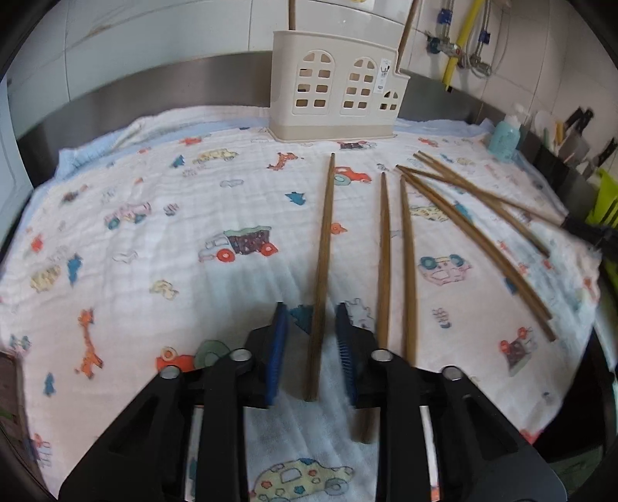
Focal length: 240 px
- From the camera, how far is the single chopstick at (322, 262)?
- 15.5 cm
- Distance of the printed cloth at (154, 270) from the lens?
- 13.4 cm
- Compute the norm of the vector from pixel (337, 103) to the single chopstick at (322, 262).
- 21.2 cm
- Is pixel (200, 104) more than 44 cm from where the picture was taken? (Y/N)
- N
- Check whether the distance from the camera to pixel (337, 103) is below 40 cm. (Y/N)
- Y
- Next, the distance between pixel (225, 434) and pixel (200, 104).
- 39.8 cm
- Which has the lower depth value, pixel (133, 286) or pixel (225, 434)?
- pixel (225, 434)
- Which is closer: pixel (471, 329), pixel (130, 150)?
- pixel (471, 329)
